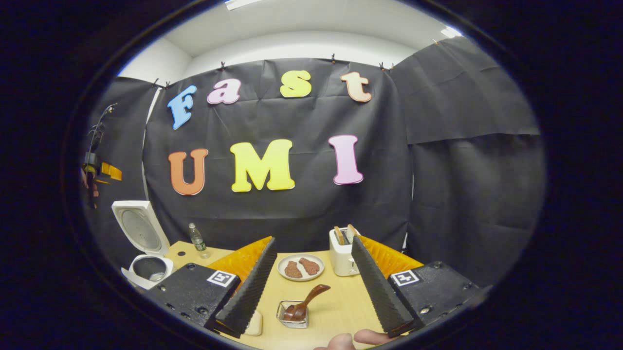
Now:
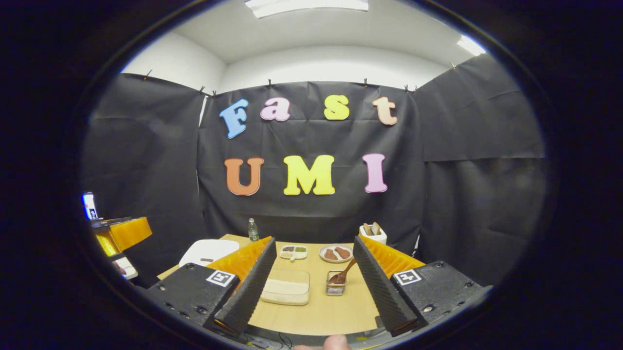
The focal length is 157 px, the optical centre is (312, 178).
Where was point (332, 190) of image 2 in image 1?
[291, 184]
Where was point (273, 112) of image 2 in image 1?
[221, 94]
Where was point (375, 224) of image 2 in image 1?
[349, 227]
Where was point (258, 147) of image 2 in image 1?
[203, 135]
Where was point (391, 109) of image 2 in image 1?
[364, 84]
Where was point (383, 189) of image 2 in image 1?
[358, 180]
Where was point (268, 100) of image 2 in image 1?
[218, 83]
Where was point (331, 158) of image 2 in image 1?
[288, 143]
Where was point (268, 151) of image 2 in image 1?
[214, 140]
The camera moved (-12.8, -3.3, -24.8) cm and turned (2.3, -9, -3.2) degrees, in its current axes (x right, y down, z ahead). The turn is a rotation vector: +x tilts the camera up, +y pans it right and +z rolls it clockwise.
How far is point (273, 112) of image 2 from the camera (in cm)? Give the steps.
Match in image 1: (221, 94)
Lens distortion: too large to triangulate
Depth by eye ≈ 114.5 cm
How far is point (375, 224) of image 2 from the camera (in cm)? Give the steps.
Match in image 1: (349, 227)
Lens distortion: too large to triangulate
Depth by eye ≈ 82.0 cm
